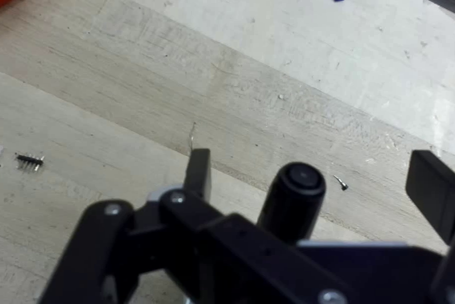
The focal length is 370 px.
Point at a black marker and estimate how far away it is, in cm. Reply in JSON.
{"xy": [293, 204], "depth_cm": 13.0}
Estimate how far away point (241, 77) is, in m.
0.28
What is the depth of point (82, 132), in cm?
24.8
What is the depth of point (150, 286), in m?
0.23
